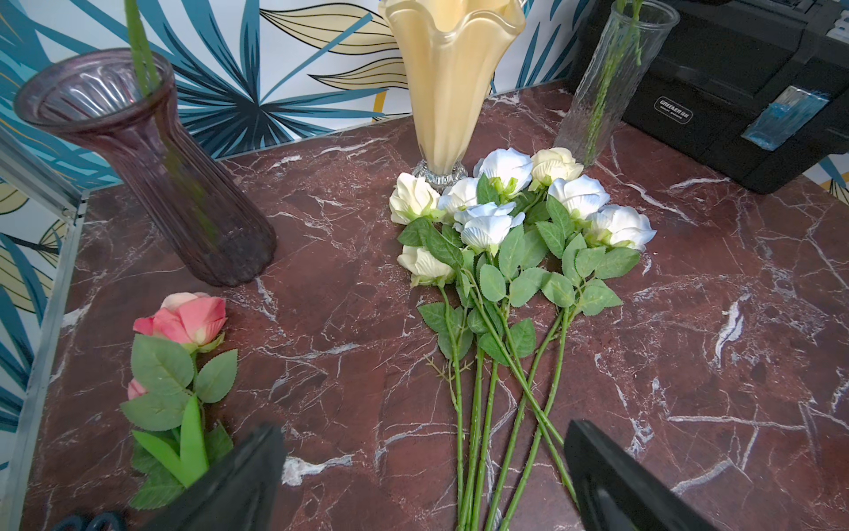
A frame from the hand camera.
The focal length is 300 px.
Taking the top-left corner as the origin, which would have the maximum y pixel coordinate, the pink flower @ [137, 390] or the purple vase @ [84, 102]? Answer: the pink flower
Tearing strips off a print of this image starting at its bottom, which of the purple vase @ [84, 102] or the pink flower @ [137, 390] is torn away first? Answer: the pink flower
